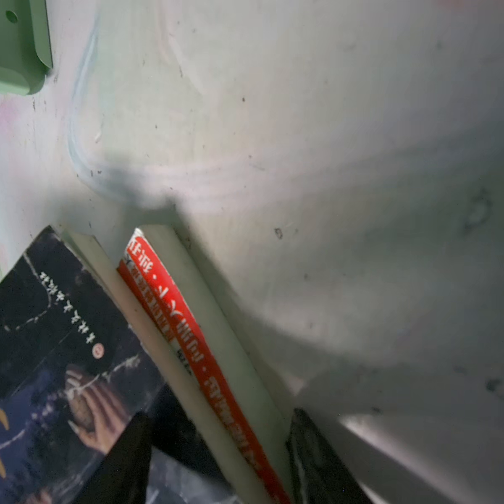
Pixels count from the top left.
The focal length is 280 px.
The gripper backs away from the red comic at [171, 313] by moving to the right.
In the frame, the purple book at [24, 349] relative to the red comic at [171, 313] is on the left.
